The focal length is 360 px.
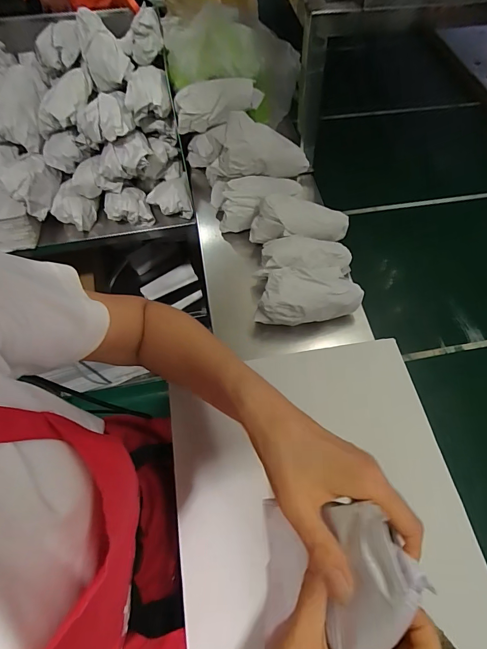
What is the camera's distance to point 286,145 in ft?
2.034

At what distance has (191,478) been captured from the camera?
0.398m

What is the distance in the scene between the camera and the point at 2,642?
20.7 centimetres

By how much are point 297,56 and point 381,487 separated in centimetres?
78.7

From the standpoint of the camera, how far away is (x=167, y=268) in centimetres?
109.7

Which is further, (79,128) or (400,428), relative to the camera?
(79,128)

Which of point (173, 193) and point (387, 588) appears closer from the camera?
point (387, 588)

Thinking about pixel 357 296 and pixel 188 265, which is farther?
pixel 188 265

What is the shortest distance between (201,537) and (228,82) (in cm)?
71.0

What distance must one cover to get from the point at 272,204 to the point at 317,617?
510mm

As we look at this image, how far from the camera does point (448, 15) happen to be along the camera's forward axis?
546mm

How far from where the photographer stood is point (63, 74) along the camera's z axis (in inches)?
27.56

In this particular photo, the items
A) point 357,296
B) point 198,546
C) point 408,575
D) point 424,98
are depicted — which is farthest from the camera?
point 424,98

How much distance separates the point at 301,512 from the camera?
21.7 centimetres

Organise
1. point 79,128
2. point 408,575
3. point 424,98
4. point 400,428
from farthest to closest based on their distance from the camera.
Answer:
point 424,98, point 79,128, point 400,428, point 408,575

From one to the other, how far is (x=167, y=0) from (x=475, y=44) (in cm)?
86.9

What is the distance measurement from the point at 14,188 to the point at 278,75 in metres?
0.533

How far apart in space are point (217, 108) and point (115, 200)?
0.247m

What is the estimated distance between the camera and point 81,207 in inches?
28.24

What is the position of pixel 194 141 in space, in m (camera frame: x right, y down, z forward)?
(-0.088, -0.344, 0.702)

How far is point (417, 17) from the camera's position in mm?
539

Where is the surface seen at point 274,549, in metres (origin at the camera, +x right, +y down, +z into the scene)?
(0.024, 0.168, 0.266)

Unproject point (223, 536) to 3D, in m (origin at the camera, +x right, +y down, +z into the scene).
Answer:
(-0.019, 0.218, 0.371)
